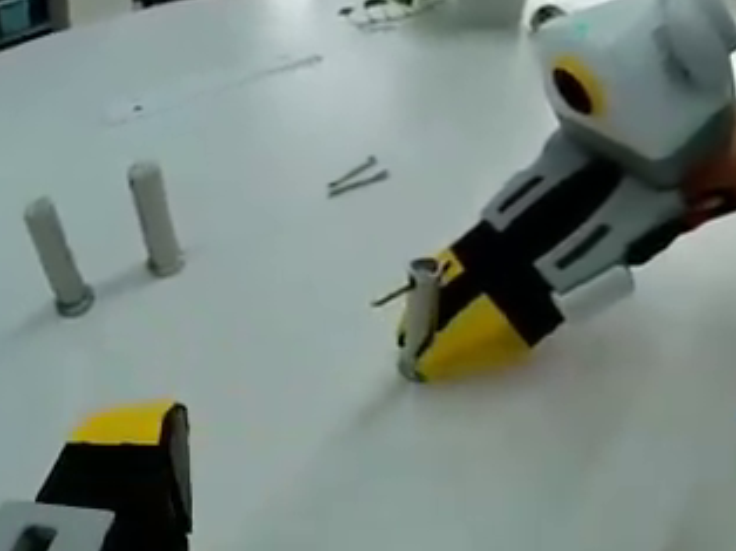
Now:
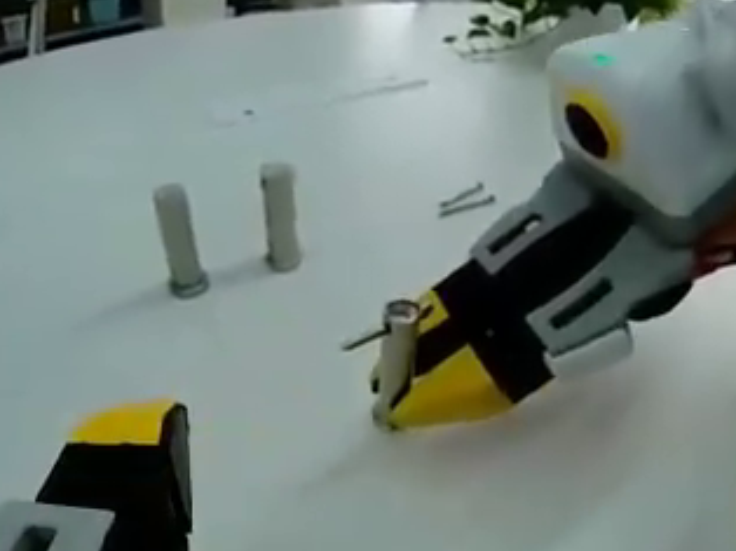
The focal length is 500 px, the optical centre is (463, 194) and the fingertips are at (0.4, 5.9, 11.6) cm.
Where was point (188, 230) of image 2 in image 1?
[64, 245]
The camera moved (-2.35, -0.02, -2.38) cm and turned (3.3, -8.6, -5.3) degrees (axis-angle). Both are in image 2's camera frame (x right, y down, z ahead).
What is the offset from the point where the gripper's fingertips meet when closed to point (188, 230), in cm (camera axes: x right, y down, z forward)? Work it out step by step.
Match in image 1: (64, 245)
Lens distortion: too large to triangulate
Depth by eye: about 24.6 cm
Right of the camera: about -15.2 cm
Down from the camera: about 2.0 cm
Offset = (right, down, depth) - fingertips = (-15.2, 2.0, 24.6) - (0.4, 5.9, 11.6) = (-15.6, -3.9, 13.0) cm
If I closed now, would that point be between the fingertips? no
